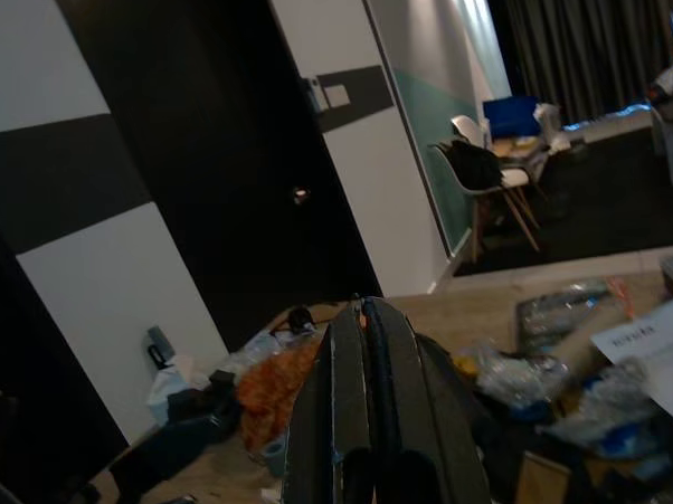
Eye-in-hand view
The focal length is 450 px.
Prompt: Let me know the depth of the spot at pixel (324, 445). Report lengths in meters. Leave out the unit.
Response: 0.071

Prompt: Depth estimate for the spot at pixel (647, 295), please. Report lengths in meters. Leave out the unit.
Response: 0.513

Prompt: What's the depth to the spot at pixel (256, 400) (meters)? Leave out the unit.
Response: 0.531

